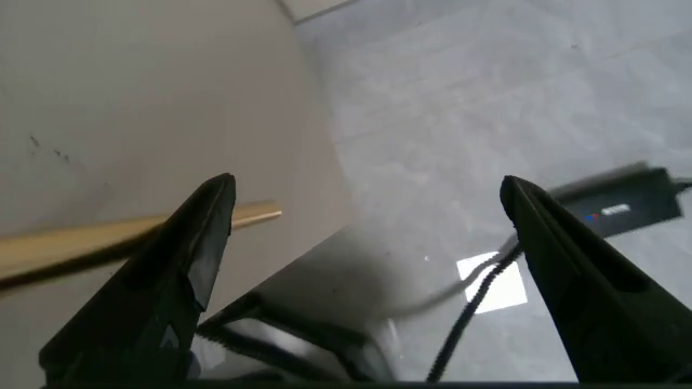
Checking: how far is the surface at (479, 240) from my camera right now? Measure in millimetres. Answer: 705 mm
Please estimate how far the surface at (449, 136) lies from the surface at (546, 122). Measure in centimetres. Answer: 18.3 cm
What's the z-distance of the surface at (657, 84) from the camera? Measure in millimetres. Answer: 631 mm
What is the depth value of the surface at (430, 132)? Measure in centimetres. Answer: 72.7 cm
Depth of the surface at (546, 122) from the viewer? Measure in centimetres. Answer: 67.7 cm
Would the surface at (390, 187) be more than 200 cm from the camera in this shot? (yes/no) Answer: No
